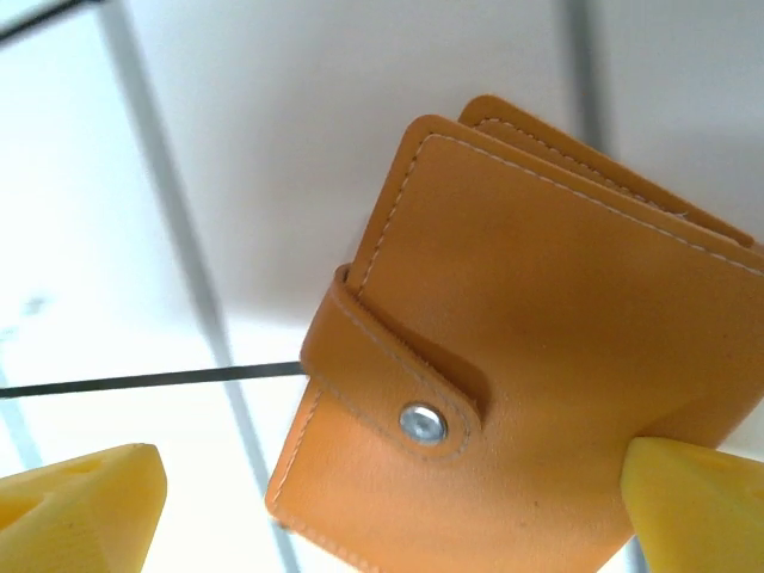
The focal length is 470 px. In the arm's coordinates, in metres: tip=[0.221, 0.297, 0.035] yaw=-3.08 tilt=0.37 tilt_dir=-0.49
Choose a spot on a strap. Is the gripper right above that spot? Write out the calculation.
Strap: at (394, 358)
Going straight down, the gripper lands at: (397, 454)
Gap right in the image ≈ 0.000 m
Gap up in the image ≈ 0.023 m
Image right, in the arm's axes = (cos(yaw), sin(yaw)) = (cos(-3.08), sin(-3.08)) = (-0.998, -0.062)
Image up, in the arm's axes = (-sin(yaw), cos(yaw)) = (0.062, -0.998)
Move = gap right * image right + gap up * image up = 0.000 * (-0.998, -0.062) + 0.023 * (0.062, -0.998) = (0.001, -0.023) m
New position = tip + move = (0.221, 0.297) + (0.001, -0.023) = (0.222, 0.274) m
Distance to move = sqrt(0.001^2 + (-0.023)^2) = 0.023 m
Lined up (within 0.02 m)? 0.023 >= 0.02, so no
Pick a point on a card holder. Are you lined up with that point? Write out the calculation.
Card holder: at (525, 358)
Going straight down, the gripper lands at: (397, 454)
Gap right in the image ≈ 0.023 m
Gap up in the image ≈ 0.023 m
Image right, in the arm's axes = (cos(yaw), sin(yaw)) = (cos(-3.08), sin(-3.08)) = (-0.998, -0.062)
Image up, in the arm's axes = (-sin(yaw), cos(yaw)) = (0.062, -0.998)
Move = gap right * image right + gap up * image up = 0.023 * (-0.998, -0.062) + 0.023 * (0.062, -0.998) = (-0.022, -0.024) m
New position = tip + move = (0.221, 0.297) + (-0.022, -0.024) = (0.199, 0.273) m
Distance to move = sqrt((-0.022)^2 + (-0.024)^2) = 0.033 m
Lined up (within 0.02 m)? 0.033 >= 0.02, so no
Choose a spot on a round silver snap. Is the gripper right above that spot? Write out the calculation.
Round silver snap: at (421, 423)
Going straight down, the gripper lands at: (397, 454)
Gap right in the image ≈ 0.006 m
Gap up in the image ≈ 0.010 m
Image right, in the arm's axes = (cos(yaw), sin(yaw)) = (cos(-3.08), sin(-3.08)) = (-0.998, -0.062)
Image up, in the arm's axes = (-sin(yaw), cos(yaw)) = (0.062, -0.998)
Move = gap right * image right + gap up * image up = 0.006 * (-0.998, -0.062) + 0.010 * (0.062, -0.998) = (-0.005, -0.010) m
New position = tip + move = (0.221, 0.297) + (-0.005, -0.010) = (0.216, 0.287) m
Distance to move = sqrt((-0.005)^2 + (-0.010)^2) = 0.011 m
Lined up (within 0.02 m)? 0.011 < 0.02, so yes
